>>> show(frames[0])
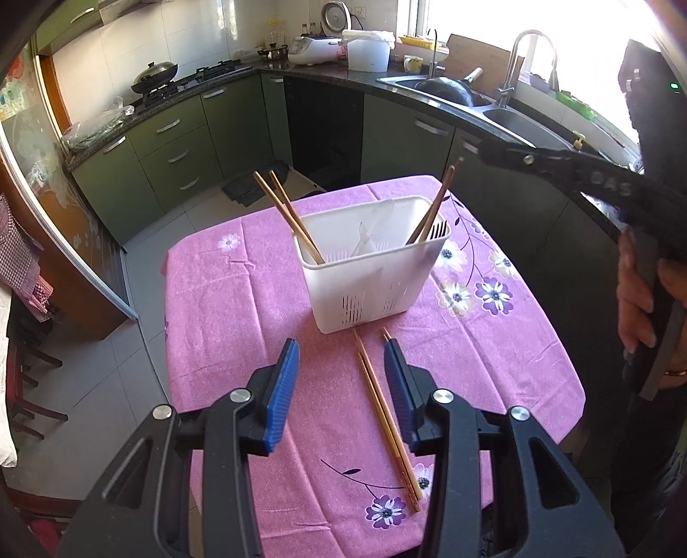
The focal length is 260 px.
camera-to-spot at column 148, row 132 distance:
0.994 m
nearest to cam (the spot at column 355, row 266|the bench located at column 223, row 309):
The spot at column 355, row 266
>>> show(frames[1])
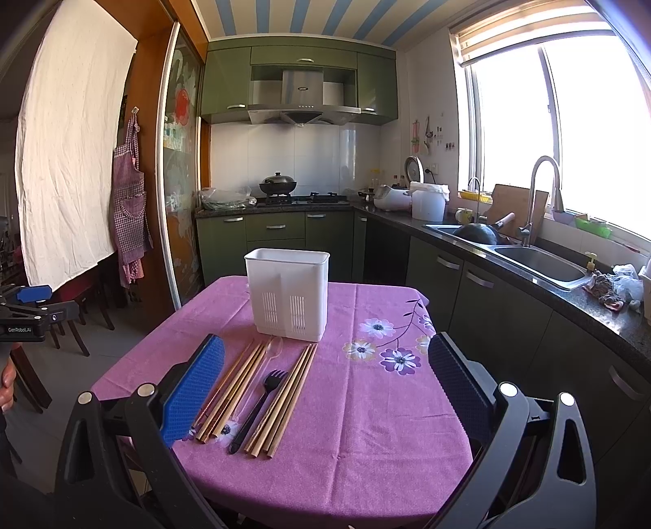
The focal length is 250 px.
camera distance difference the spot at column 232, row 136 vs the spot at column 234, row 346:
1.627 m
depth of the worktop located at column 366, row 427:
0.275 m
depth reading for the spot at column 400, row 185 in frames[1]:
2.048 m
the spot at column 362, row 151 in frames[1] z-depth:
2.366 m
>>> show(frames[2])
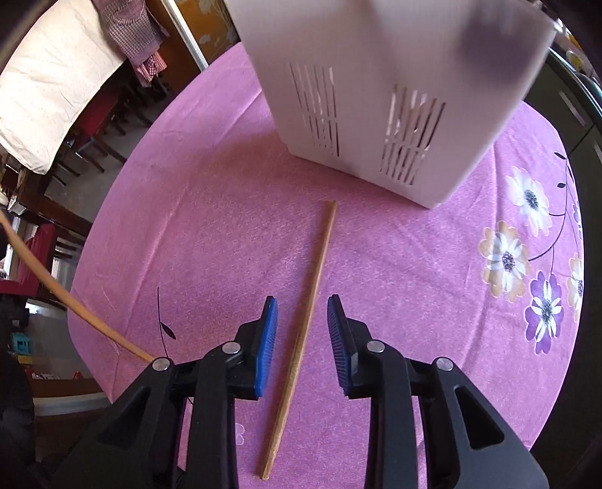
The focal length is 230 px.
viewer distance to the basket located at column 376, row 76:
0.075 m
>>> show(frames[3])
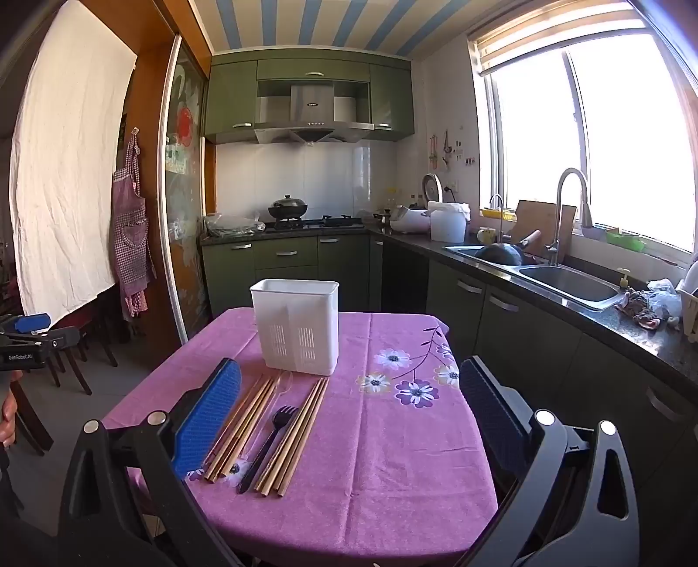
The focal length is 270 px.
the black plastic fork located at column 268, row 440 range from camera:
0.309 m
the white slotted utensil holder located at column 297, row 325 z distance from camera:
0.430 m
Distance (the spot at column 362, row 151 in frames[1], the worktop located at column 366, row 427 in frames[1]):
2.548 m
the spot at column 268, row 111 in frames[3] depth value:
1.984 m
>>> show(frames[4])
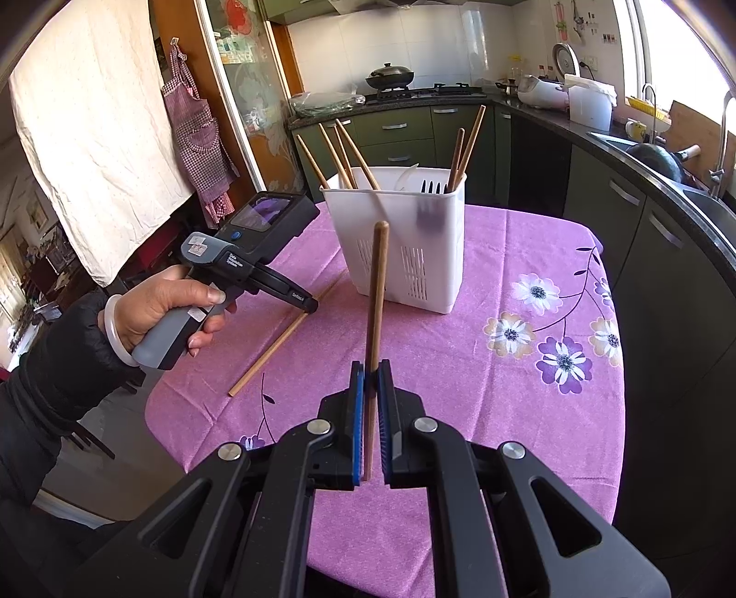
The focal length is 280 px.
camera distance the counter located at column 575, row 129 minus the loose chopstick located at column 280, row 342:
0.308 m
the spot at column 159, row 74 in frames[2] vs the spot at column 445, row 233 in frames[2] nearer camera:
The spot at column 445, row 233 in frames[2]
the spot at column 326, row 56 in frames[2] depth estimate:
0.076 m
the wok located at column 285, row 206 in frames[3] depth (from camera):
1.958 m
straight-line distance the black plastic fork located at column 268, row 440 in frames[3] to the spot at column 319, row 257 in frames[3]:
1.738 m
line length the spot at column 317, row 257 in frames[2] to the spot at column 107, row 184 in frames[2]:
2.024 m
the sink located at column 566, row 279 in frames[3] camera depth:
0.819 m
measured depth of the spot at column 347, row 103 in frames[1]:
2.008 m
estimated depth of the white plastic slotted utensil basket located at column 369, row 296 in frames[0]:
0.285 m
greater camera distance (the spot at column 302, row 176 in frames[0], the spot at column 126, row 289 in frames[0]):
The spot at column 302, row 176 in frames[0]
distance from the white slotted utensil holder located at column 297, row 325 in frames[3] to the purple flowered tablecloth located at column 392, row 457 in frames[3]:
0.251 m
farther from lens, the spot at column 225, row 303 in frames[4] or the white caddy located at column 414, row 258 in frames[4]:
The white caddy located at column 414, row 258 in frames[4]
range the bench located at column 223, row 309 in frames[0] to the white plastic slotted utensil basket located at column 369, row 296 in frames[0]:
0.222 m
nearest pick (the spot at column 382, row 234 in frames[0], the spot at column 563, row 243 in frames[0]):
The spot at column 382, row 234 in frames[0]
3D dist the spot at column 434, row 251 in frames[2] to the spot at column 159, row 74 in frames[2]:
1.508 m
